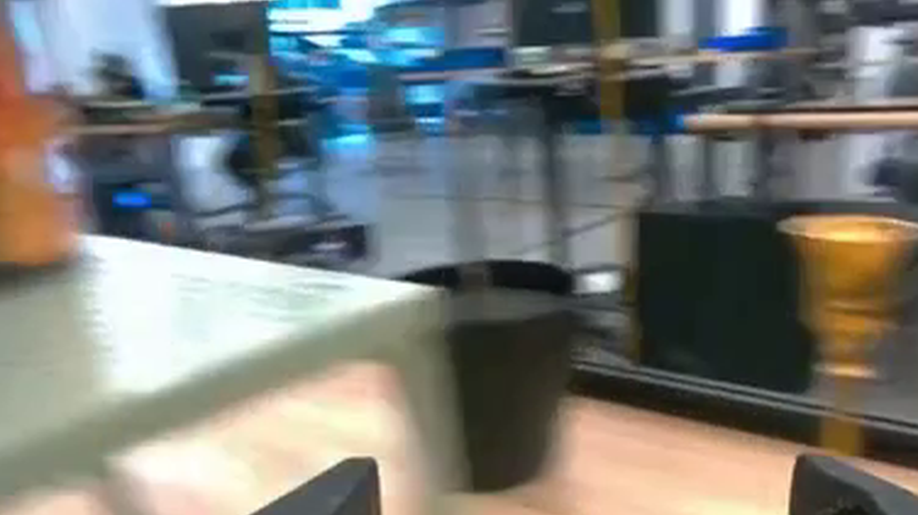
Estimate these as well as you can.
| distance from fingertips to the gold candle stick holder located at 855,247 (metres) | 0.146 |
